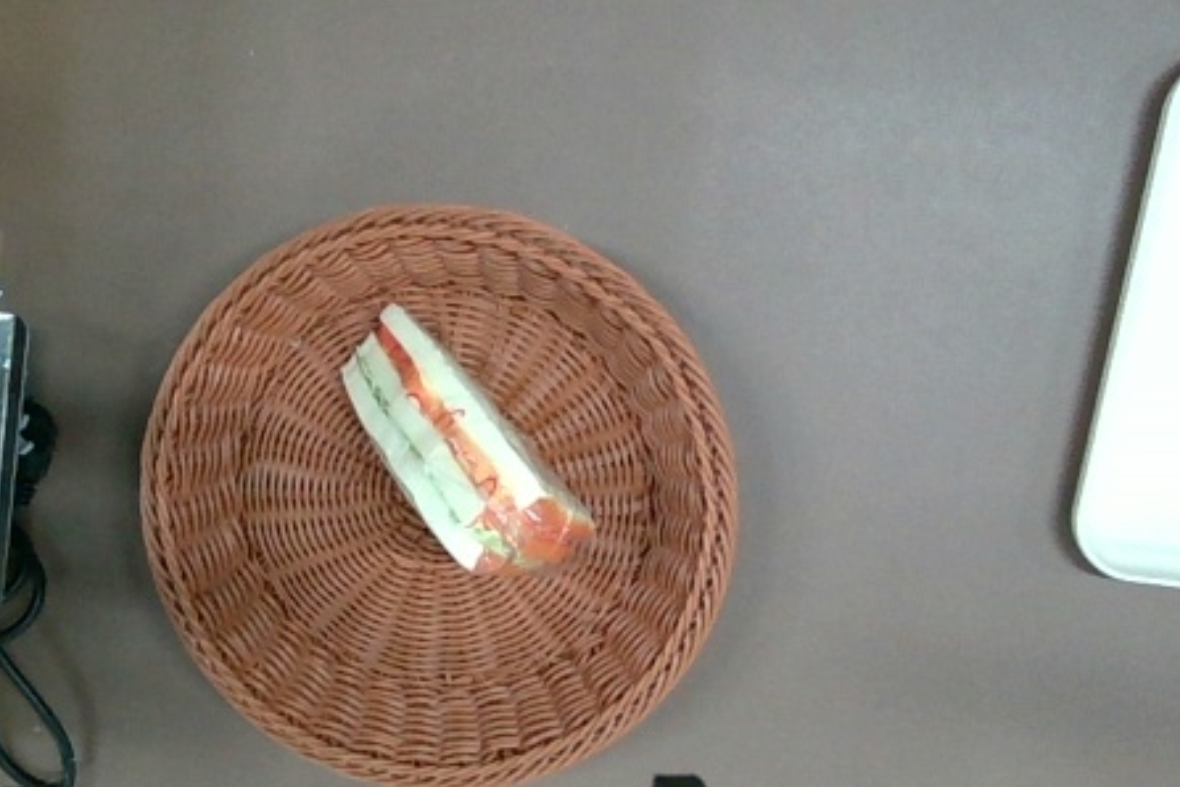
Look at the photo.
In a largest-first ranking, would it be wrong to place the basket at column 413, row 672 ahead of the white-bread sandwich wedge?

no

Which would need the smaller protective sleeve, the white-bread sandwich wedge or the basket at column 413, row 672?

the white-bread sandwich wedge

